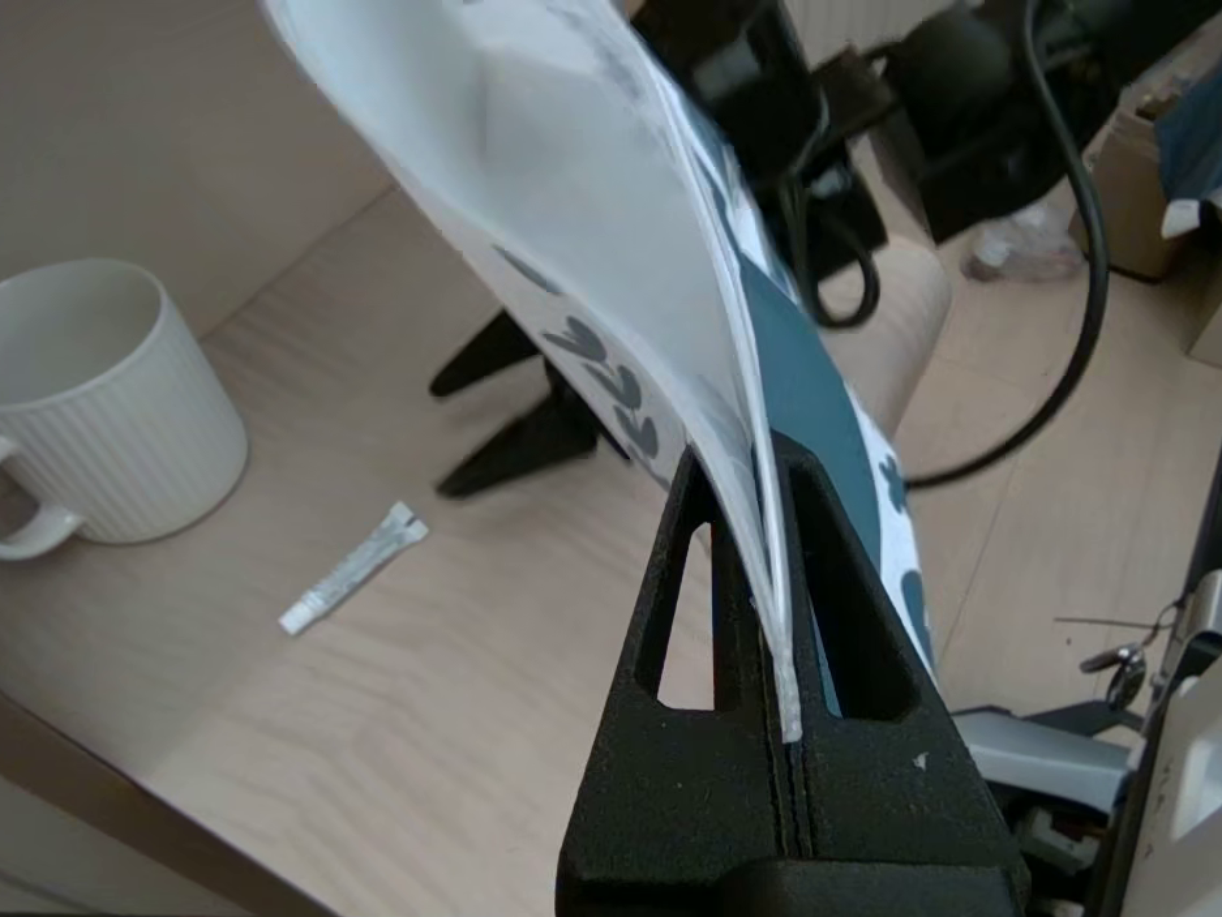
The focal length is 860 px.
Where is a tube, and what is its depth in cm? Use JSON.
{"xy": [352, 568], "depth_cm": 38.1}
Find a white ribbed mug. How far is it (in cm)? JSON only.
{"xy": [86, 405], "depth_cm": 33.6}
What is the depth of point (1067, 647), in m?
1.149
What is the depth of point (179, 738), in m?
0.337
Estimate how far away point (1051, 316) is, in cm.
151.7
